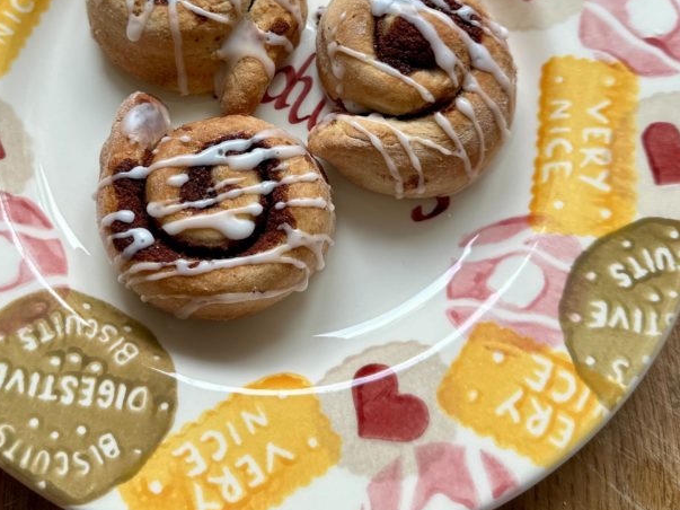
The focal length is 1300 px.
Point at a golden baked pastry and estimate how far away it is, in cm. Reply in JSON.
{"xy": [211, 211], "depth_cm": 32.3}
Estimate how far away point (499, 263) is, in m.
0.331
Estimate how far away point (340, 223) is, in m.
0.343
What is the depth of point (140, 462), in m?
0.307
